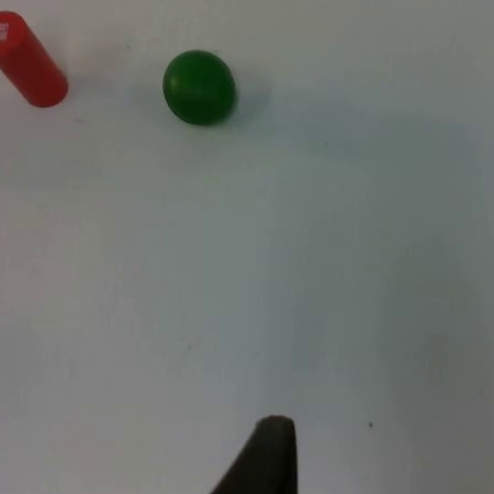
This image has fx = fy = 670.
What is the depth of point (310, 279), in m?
0.400
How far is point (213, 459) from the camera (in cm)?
36.7
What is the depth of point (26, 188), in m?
0.424
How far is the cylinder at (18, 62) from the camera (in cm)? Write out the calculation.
True size ≈ 2.8 cm
Endpoints: (5, 74), (41, 45)
Size in the image = √((41 − 5)² + (74 − 45)²) = 46 px
Distance = focal length × true size / size in the image = 670 × 2.8 / 46 = 40.8 cm
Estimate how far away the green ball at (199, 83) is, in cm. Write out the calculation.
True size ≈ 4.3 cm
Endpoints: (199, 51), (199, 124)
Size in the image = 124 − 51 = 73 px
Distance = focal length × true size / size in the image = 670 × 4.3 / 73 = 39.5 cm
